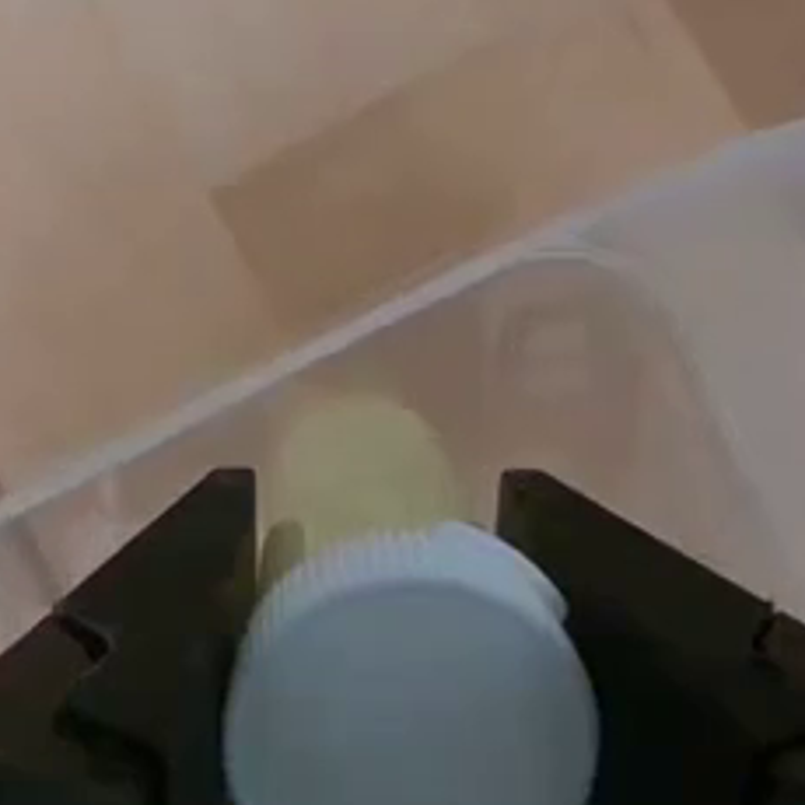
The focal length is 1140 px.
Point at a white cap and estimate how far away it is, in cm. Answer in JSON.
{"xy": [411, 736], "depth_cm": 7.7}
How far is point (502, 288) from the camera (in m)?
0.160
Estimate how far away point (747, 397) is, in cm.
16.2
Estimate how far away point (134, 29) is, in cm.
15.6
